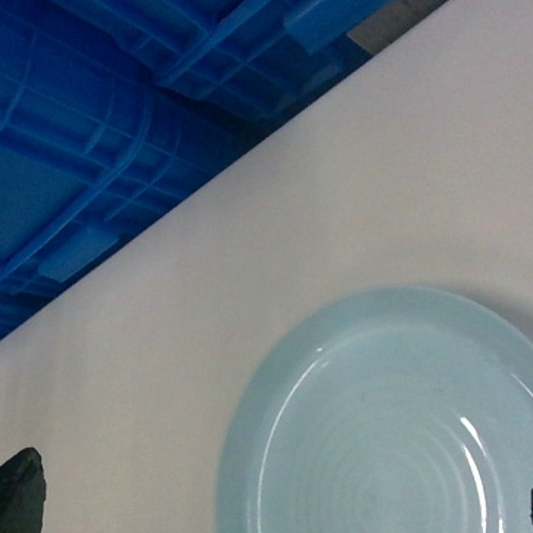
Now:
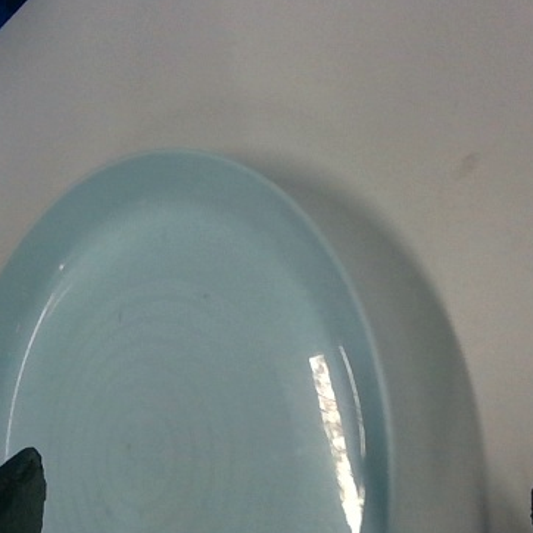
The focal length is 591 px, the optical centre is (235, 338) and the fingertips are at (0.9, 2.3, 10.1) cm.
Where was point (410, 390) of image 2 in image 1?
out of view
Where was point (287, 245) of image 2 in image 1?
[511, 361]
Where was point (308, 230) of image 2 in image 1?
[530, 353]
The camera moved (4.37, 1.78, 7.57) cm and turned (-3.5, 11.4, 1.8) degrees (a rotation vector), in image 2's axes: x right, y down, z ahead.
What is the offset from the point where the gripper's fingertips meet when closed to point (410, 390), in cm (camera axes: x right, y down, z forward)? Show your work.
In image 1: out of view, so can't triangulate
Depth by eye ≈ 13.8 cm
Right of the camera = (x - centre x) × depth / focal length = (410 - 235) × 13.8 / 591 = 4.1 cm
Down from the camera = (y - centre y) × depth / focal length = (390 - 338) × 13.8 / 591 = 1.2 cm
Offset = (right, down, depth) - fingertips = (4.1, 1.2, 13.8) - (0.9, 2.3, 10.1) = (3.2, -1.1, 3.7) cm
Would the fingertips close on that exact spot? no
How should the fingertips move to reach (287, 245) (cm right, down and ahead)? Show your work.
In image 1: (511, 361)
Lens distortion: small
With the camera's turn undone = (511, 361) rotated by (3.5, -11.4, -1.8) degrees = (378, 318)
Disparity in x = 378 - 287 = 91 px
Pixels from centre = 378 - 235 = 143 px
Depth = (focal length × move right - pixels from centre × move ahead) / disparity = (591 × 4.37 - 143 × 7.57) / 91 = (2582.67 - 1082.51) / 91 = 1500.16 / 91 = 16.5 cm
Right of the camera = (x - centre x) × depth / focal length = (287 - 235) × 16.5 / 591 = 1.5 cm
Down from the camera = (y - centre y) × depth / focal length = (245 - 338) × 16.5 / 591 = -2.6 cm
Offset = (right, down, depth) - fingertips = (1.5, -2.6, 16.5) - (0.9, 2.3, 10.1) = (0.6, -4.9, 6.4) cm
Would the fingertips close on that exact spot? no
